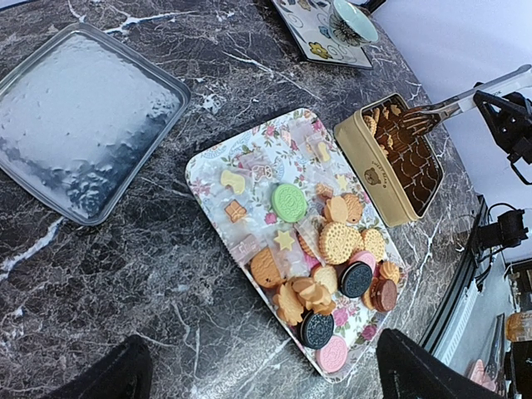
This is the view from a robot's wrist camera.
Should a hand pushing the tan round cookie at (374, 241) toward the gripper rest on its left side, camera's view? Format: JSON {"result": "no"}
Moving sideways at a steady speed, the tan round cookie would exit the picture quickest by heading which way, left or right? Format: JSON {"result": "right"}
